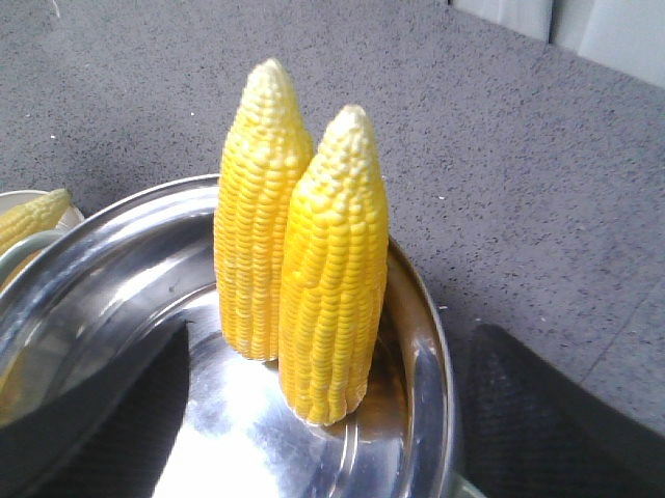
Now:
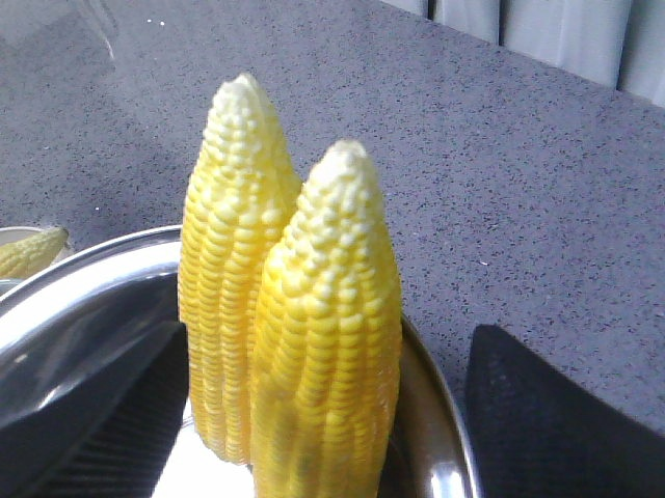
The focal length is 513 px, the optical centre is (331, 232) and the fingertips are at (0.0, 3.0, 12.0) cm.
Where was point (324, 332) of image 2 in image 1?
[341, 235]
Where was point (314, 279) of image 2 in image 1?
[333, 199]
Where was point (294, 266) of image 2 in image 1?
[319, 191]
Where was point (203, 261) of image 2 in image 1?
[241, 197]
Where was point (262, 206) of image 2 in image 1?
[285, 154]
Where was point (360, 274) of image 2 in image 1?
[363, 194]
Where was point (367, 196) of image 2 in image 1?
[367, 142]
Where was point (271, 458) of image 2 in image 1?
[299, 334]
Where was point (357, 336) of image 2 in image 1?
[362, 237]
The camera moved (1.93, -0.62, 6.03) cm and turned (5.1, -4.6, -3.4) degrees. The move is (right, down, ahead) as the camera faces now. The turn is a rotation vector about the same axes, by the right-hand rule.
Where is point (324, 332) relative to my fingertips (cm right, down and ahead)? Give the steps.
Same point in image 1: (341, 235)
Lens distortion: small
Without the rotation = (341, 235) rotated by (-5.1, 4.6, 3.4) degrees = (381, 283)
Shift in x = 381 - 324 = 57 px
Pixels from centre = 381 - 331 = 50 px
Depth = (focal length * move right - pixels from centre * move ahead) / shift = (513 * 1.93 - 50 * 6.03) / 57 = (990.09 - 301.5) / 57 = 688.59 / 57 = 12.1 cm
Right of the camera = (x - centre x) * depth / focal length = (324 - 331) * 12.1 / 513 = -0.2 cm
Down from the camera = (y - centre y) * depth / focal length = (332 - 232) * 12.1 / 513 = 2.4 cm
From the fingertips = (right, down, depth) - fingertips = (-0.2, 2.4, 12.1) - (0.0, 3.0, 12.0) = (-0.2, -0.6, 0.1) cm
Would closing now pinch that exact spot? yes
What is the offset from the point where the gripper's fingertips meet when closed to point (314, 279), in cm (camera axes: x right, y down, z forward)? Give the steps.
Same point in image 1: (333, 199)
Lens distortion: small
Without the rotation = (333, 199) rotated by (-5.1, 4.6, 3.4) degrees = (375, 246)
Shift in x = 375 - 314 = 61 px
Pixels from centre = 375 - 331 = 44 px
Depth = (focal length * move right - pixels from centre * move ahead) / shift = (513 * 1.93 - 44 * 6.03) / 61 = (990.09 - 265.32) / 61 = 724.77 / 61 = 11.9 cm
Right of the camera = (x - centre x) * depth / focal length = (314 - 331) * 11.9 / 513 = -0.4 cm
Down from the camera = (y - centre y) * depth / focal length = (279 - 232) * 11.9 / 513 = 1.1 cm
From the fingertips = (right, down, depth) - fingertips = (-0.4, 1.1, 11.9) - (0.0, 3.0, 12.0) = (-0.4, -1.9, -0.1) cm
Would closing now pinch that exact spot? no
